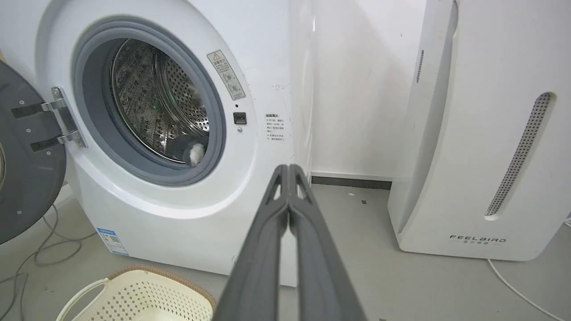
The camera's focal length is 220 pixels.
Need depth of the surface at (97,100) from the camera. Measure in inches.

18.8 inches

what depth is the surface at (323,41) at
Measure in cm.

74.7 centimeters

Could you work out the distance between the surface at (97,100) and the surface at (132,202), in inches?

10.0 inches

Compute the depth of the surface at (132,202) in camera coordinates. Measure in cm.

54.6 centimeters

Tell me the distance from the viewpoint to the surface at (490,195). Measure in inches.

19.9 inches

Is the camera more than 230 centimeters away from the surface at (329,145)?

No

